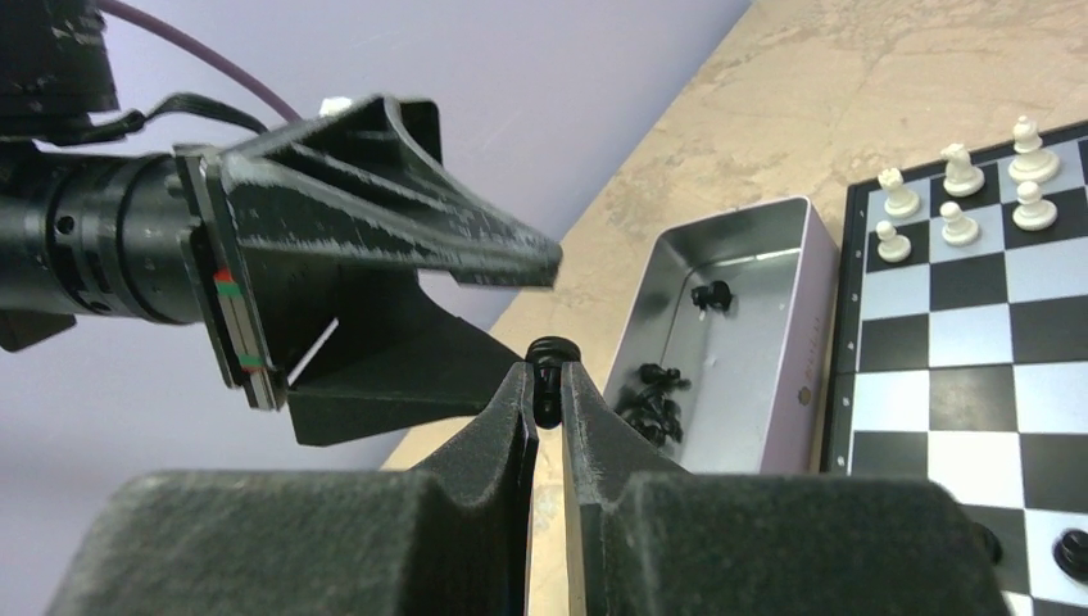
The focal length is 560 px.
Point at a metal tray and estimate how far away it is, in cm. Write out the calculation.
Position in the image: (746, 352)
Endpoints: (629, 319), (825, 344)
Apparent size = √((825 - 629)² + (344 - 319)²) = 198 px
Actual size ≈ 12.7 cm
Distance from the camera = focal length · actual size / apparent size = 560 · 12.7 / 198 = 35.9 cm
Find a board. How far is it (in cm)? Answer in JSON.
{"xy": [957, 385], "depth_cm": 25.0}
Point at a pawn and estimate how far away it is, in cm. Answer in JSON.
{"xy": [1037, 211], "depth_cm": 26.3}
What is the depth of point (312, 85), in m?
0.484
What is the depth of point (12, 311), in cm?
18.4
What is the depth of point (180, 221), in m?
0.162
